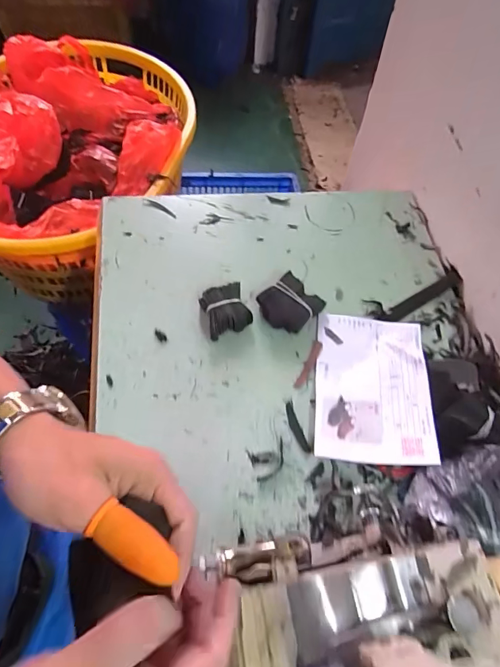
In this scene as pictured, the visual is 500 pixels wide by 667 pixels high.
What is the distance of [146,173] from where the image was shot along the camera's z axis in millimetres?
785

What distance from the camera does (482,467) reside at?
1.426 ft

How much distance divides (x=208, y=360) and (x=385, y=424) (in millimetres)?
242

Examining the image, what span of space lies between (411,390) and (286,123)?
1651 millimetres

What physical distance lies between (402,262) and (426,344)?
153 mm

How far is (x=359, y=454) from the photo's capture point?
491mm

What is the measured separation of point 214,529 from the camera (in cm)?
45.9

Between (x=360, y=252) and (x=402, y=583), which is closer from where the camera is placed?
(x=402, y=583)

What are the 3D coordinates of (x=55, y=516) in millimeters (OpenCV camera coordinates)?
(-100, 95, 220)

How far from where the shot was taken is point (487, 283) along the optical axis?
60.8 centimetres

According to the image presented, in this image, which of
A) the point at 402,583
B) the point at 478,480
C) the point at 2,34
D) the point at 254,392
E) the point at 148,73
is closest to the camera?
the point at 402,583

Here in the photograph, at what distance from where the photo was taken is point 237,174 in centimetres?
117.9

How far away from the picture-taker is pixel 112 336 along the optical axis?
56.6 cm

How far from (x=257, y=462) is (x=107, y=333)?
0.263m

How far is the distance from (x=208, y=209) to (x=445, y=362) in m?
0.427

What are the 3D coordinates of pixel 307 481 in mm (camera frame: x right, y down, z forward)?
(69, 177, 488)

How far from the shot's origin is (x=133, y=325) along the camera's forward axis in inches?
22.60

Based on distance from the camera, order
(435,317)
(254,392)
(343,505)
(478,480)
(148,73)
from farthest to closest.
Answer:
1. (148,73)
2. (435,317)
3. (254,392)
4. (343,505)
5. (478,480)

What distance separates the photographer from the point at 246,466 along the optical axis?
492mm

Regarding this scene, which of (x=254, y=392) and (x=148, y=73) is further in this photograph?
(x=148, y=73)

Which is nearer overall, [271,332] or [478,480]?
[478,480]

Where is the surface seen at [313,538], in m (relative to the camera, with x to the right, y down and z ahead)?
(0.072, 0.229, 0.459)

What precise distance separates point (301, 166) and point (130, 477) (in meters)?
1.721
